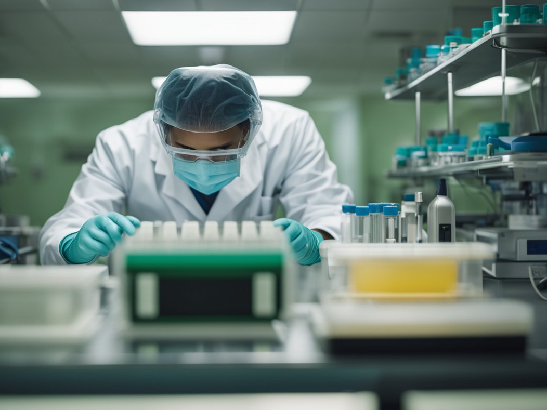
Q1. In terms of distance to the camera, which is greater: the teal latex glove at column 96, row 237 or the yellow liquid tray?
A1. The teal latex glove.

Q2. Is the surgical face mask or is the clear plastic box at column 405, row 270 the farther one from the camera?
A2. The surgical face mask.

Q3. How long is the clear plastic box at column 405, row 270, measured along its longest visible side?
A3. Approx. 20.2 cm.

